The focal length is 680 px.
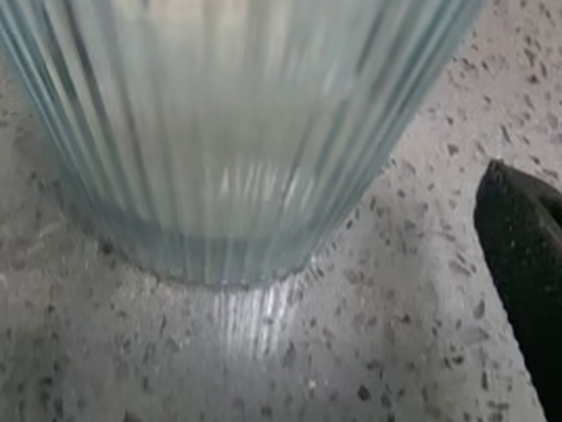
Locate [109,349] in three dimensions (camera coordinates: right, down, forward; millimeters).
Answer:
(-37, 30, 142)

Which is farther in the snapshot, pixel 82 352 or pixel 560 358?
pixel 82 352

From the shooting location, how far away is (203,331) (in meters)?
0.146

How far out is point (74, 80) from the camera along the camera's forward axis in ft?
0.267

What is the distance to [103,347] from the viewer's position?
0.142 m

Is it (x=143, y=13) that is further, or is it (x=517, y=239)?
(x=517, y=239)

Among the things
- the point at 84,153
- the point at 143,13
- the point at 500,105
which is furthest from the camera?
the point at 500,105

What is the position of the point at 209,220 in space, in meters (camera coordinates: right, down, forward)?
(-0.012, 0.002, 0.114)

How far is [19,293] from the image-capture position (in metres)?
0.145

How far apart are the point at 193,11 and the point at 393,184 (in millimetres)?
109

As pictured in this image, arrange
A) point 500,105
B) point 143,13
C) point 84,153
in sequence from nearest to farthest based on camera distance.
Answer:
point 143,13 < point 84,153 < point 500,105

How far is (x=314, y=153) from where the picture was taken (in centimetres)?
9.7

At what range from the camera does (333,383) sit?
0.475 feet

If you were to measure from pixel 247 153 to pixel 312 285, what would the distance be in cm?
6.7

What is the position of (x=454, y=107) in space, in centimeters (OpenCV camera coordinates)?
(4.2, -2.6, 17.9)

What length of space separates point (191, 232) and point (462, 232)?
72 millimetres

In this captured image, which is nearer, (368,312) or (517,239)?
(517,239)

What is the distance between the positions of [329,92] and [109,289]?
0.085m

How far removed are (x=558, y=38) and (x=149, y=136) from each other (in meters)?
0.141

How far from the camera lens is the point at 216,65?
0.073 m

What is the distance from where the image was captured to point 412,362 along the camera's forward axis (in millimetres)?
149

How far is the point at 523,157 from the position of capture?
6.88 inches

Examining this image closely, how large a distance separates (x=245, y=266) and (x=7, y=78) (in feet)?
0.286
